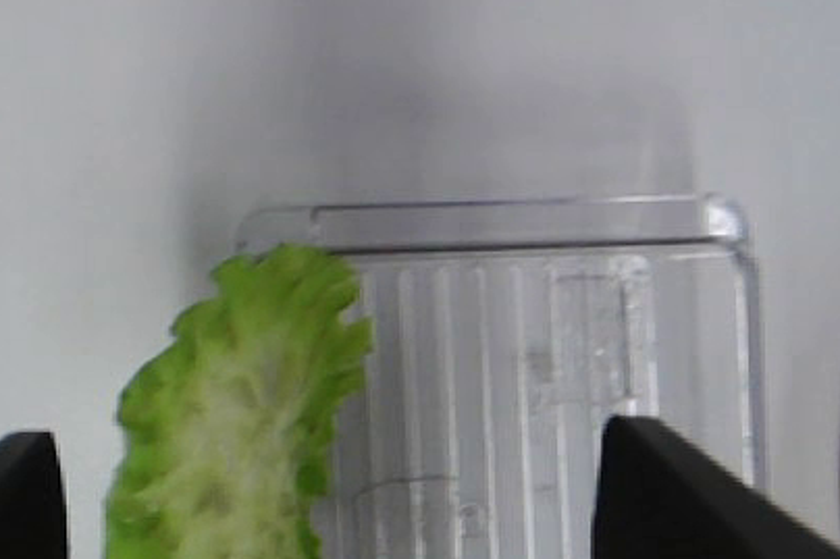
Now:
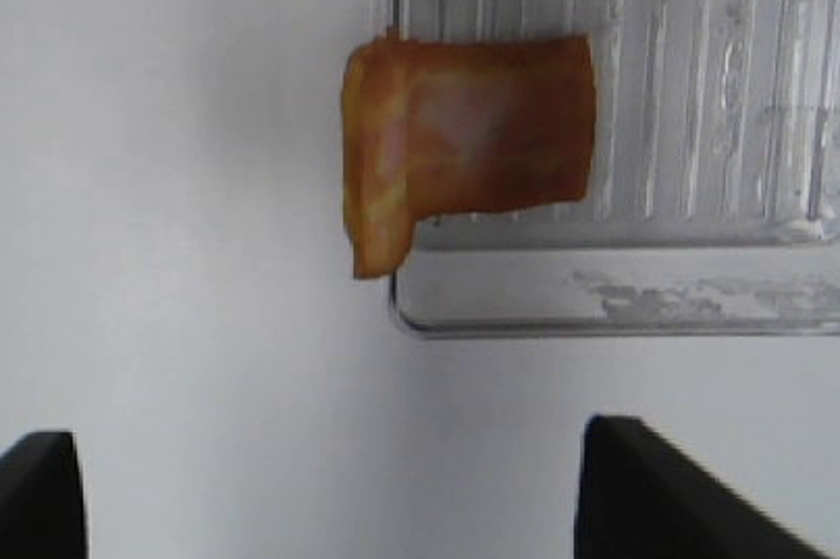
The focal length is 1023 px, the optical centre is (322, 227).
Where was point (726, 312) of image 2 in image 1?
out of view
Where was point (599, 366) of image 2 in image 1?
out of view
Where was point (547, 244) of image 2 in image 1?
out of view
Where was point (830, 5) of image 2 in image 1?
out of view
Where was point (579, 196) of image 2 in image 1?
out of view
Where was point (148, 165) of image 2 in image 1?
out of view
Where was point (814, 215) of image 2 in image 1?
out of view
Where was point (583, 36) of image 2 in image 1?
out of view
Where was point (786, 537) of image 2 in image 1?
on the gripper
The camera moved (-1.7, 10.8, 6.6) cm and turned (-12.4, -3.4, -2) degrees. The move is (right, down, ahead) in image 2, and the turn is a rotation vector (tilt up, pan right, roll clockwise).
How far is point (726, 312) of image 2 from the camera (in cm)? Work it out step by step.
Same point in image 1: out of view, so can't triangulate
Depth by eye ≈ 23.6 cm
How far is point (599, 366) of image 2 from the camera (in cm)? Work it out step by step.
Same point in image 1: out of view, so can't triangulate
Depth by eye ≈ 28.2 cm
